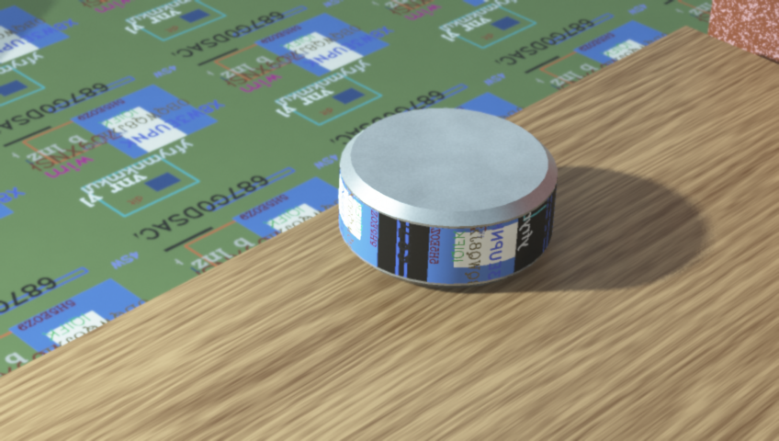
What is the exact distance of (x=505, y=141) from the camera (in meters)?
0.680

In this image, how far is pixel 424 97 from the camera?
223.7 cm

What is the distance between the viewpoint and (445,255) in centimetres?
64.3

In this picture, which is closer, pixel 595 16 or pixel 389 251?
pixel 389 251

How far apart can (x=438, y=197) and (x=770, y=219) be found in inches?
5.90

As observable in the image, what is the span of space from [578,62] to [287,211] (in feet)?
1.763

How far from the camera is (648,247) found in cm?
68.3

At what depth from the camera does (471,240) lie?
2.099 feet

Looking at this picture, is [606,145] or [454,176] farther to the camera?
[606,145]

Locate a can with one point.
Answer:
(446,197)

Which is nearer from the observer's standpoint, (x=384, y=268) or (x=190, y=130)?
(x=384, y=268)

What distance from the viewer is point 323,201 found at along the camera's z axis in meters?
2.022

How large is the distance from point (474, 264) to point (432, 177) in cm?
3.8

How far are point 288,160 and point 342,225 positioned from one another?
1.430m

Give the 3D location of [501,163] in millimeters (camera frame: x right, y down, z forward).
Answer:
(43, -22, 667)

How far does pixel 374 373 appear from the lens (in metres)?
0.612

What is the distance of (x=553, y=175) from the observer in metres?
0.664

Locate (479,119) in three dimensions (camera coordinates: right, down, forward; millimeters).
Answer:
(36, -41, 694)
